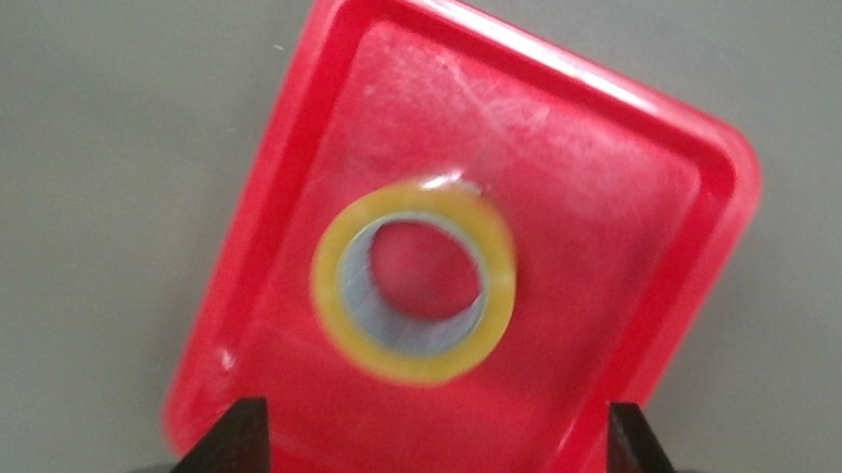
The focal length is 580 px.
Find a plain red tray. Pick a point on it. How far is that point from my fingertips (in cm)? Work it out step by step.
Where the fingertips would meet: pixel (443, 415), depth ≈ 16.4 cm
Plain red tray: pixel (624, 191), depth ≈ 34.3 cm
Forward = object depth - fingertip depth = 34.3 - 16.4 = 17.9 cm
Right of the fingertips ≈ 9.6 cm
Down from the fingertips ≈ -6.8 cm
Distance = √(forward² + right² + down²) = √(17.9² + 9.6² + (-6.8)²) = 21.4 cm
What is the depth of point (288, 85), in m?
0.321
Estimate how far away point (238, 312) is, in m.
0.368
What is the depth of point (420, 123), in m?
0.347
